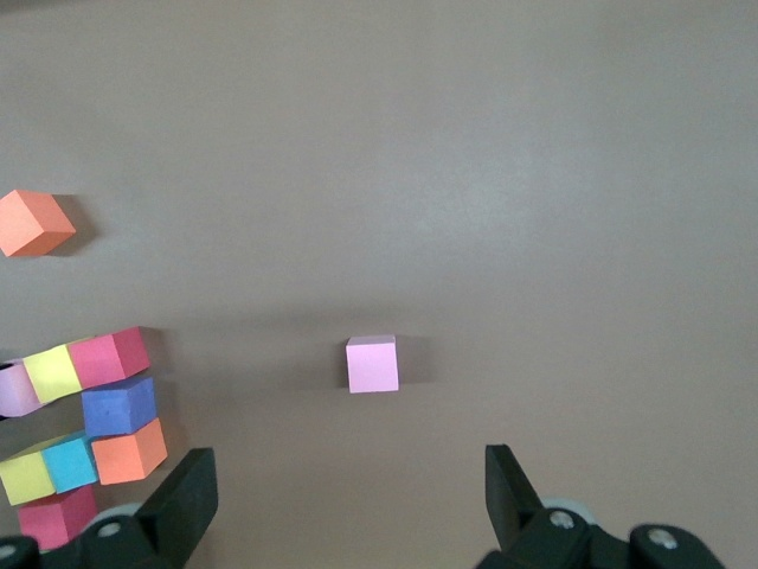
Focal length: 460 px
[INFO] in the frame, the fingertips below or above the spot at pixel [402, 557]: above
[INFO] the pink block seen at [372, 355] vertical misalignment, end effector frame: 3 in down
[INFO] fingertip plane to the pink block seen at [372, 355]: 15 in
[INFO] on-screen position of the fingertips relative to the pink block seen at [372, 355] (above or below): below
